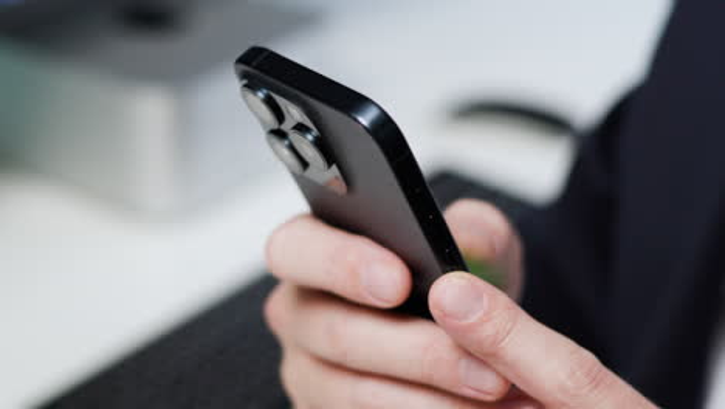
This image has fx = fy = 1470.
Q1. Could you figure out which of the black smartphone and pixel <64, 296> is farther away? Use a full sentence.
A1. Comparing how far the black smartphone and pixel <64, 296> are from the camera, the farther is pixel <64, 296>.

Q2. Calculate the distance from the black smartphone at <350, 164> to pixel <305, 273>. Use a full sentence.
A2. The estimated distance from pixel <305, 273> to the black smartphone at <350, 164> is 0.094 metres.

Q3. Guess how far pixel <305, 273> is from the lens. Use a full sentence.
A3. From where the picture was taken, pixel <305, 273> is about 0.608 metres away.

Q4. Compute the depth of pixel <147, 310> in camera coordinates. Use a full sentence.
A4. From the lens, pixel <147, 310> is about 0.774 metres away.

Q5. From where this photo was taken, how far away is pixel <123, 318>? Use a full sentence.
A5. Measured from the camera, pixel <123, 318> is 0.768 metres away.

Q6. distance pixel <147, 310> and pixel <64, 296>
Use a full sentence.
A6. The real-world distance between pixel <147, 310> and pixel <64, 296> is approximately 0.047 metres.

